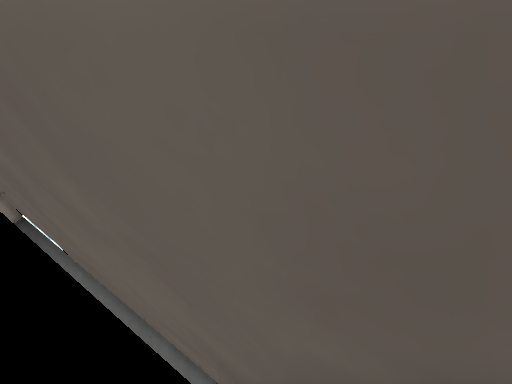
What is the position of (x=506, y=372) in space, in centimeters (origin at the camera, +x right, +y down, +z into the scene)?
(12.2, 8.8, 19.8)

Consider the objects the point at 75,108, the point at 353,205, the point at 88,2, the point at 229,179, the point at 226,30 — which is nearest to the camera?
the point at 226,30

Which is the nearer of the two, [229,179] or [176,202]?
[229,179]

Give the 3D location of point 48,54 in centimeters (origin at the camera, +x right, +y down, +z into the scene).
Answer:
(-14.5, -9.6, 28.3)

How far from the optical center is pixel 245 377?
88.9 centimetres

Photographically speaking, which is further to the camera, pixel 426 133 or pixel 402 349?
pixel 402 349

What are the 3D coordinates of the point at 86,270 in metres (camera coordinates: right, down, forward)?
(-0.778, 0.360, 1.861)

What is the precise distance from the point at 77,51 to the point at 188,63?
10.7 cm

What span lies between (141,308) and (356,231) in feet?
4.33

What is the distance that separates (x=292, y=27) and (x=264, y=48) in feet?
0.06

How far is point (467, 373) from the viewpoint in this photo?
22.4cm

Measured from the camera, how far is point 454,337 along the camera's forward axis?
205 millimetres

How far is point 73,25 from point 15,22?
8.5 centimetres

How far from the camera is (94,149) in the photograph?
378 mm

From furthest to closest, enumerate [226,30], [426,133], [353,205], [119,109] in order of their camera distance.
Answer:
[119,109]
[353,205]
[226,30]
[426,133]

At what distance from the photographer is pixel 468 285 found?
0.553 ft

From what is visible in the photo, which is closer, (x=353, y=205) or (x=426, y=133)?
(x=426, y=133)

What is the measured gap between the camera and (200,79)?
18.6 centimetres

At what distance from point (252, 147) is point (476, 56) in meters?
0.11

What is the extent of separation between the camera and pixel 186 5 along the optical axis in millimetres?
157

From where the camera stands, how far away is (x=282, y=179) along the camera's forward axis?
7.98 inches

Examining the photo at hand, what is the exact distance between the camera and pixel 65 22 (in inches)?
9.13

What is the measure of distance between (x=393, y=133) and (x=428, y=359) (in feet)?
0.56
